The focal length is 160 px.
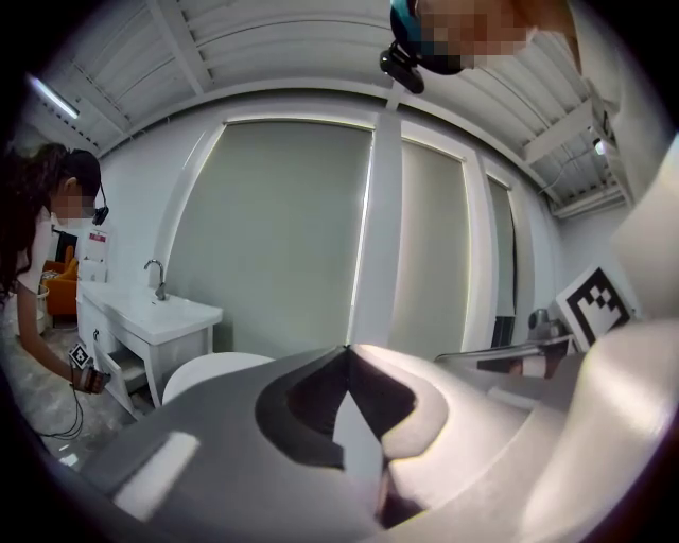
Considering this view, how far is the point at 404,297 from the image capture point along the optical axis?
1058 millimetres

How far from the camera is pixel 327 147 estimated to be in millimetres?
1132

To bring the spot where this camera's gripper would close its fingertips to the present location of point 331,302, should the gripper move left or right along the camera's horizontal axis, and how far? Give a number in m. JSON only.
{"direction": "left", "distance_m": 0.089}

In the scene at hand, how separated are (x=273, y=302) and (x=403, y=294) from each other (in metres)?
0.884

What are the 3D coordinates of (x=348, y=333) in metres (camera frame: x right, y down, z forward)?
(0.030, 0.436, 1.012)

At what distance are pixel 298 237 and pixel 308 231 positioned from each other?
0.074 metres

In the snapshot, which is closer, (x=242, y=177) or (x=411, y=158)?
(x=242, y=177)

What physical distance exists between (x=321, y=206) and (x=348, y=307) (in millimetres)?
723

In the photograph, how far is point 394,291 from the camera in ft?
3.021

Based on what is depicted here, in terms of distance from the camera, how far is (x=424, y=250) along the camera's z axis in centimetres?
110.7

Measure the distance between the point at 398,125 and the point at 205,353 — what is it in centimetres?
221.4

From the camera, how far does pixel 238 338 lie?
0.923m

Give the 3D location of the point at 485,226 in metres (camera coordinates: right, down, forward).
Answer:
(1.197, -0.355, 1.062)

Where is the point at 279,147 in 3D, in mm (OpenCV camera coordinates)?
(-540, -1011, 1092)

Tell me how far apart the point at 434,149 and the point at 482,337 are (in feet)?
5.699

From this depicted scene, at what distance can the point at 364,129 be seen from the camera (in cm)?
118.2

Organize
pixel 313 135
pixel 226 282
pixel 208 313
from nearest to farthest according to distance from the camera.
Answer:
pixel 208 313
pixel 226 282
pixel 313 135

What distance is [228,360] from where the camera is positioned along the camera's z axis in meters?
0.598

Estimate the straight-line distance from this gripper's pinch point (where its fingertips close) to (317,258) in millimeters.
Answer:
954

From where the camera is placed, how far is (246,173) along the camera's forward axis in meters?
1.044

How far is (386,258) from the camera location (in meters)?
0.944

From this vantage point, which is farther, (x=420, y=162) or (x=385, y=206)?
(x=420, y=162)

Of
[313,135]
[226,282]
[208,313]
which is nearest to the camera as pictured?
[208,313]

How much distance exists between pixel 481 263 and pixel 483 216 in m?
0.414

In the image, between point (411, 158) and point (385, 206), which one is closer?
point (385, 206)

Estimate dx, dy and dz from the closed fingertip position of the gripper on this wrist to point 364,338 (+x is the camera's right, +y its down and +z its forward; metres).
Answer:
(0.110, 0.356, 0.759)

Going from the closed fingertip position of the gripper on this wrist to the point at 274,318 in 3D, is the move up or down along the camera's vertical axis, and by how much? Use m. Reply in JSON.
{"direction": "down", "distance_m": 0.279}
